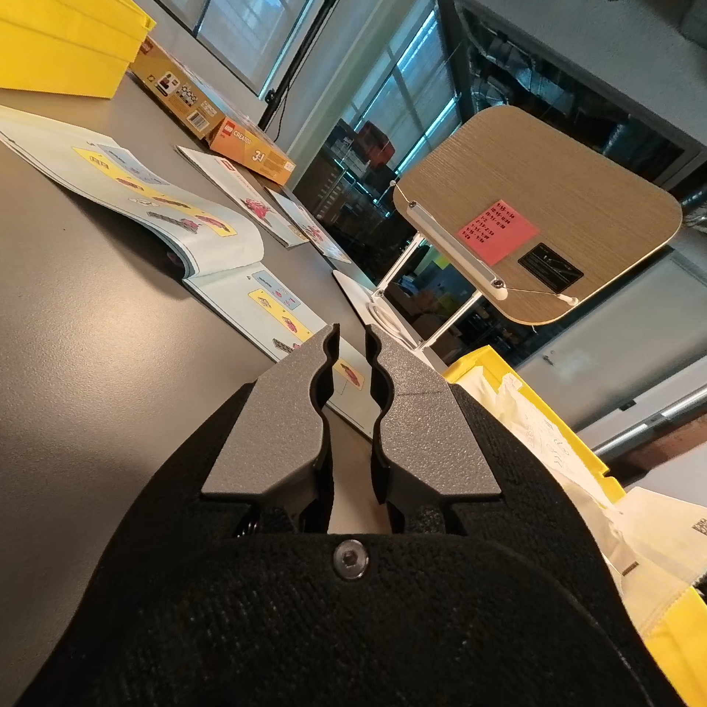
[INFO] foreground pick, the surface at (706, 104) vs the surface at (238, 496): surface at (238, 496)
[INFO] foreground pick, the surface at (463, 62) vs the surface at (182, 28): surface at (182, 28)
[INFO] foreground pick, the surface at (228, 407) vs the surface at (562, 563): surface at (562, 563)
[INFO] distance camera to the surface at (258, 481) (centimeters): 6.7
